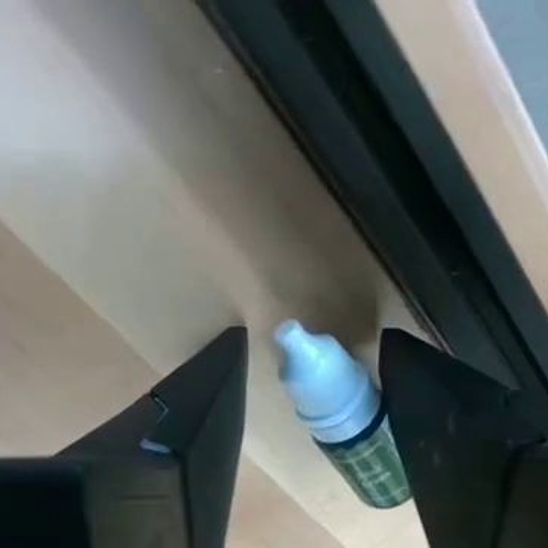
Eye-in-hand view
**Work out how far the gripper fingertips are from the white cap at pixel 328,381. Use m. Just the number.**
0.009

